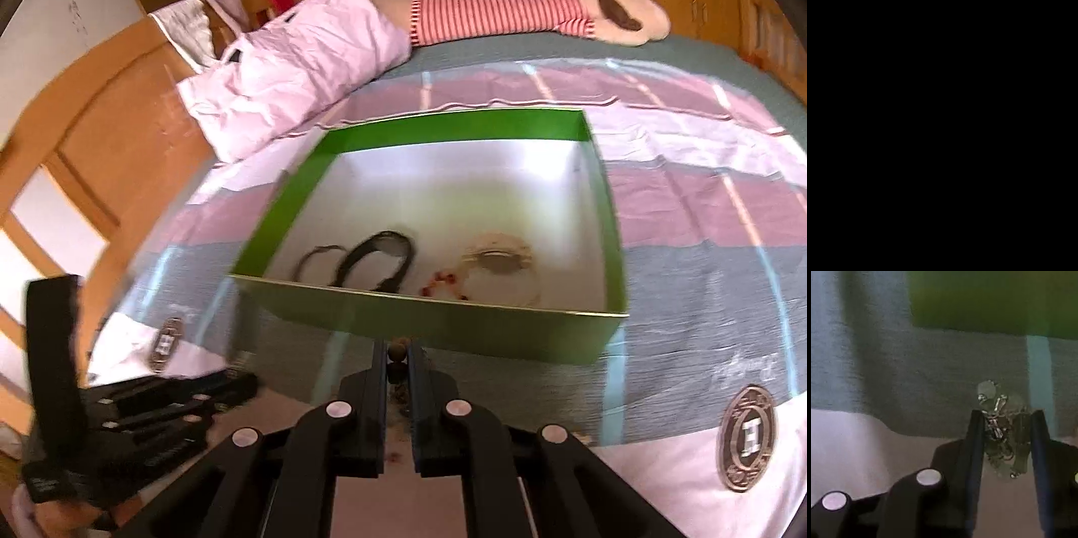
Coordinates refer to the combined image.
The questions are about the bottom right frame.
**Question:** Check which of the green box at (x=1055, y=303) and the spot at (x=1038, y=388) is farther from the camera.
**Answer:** The spot at (x=1038, y=388), I'd say.

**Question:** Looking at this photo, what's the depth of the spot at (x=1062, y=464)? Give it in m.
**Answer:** It's about 0.089 m away.

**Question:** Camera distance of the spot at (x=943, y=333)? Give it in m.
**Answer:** 0.187 m from the camera.

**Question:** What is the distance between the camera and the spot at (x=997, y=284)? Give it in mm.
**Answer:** Maybe 140 mm.

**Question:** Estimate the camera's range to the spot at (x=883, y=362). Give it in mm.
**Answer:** It's about 180 mm away.

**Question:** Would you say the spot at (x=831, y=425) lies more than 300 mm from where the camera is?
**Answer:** No.

